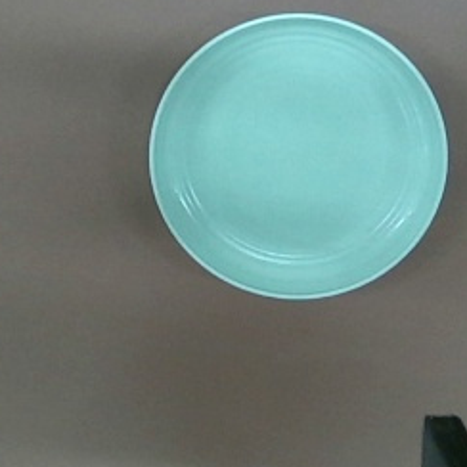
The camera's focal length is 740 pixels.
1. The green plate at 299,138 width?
197 mm
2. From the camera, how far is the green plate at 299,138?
509 mm
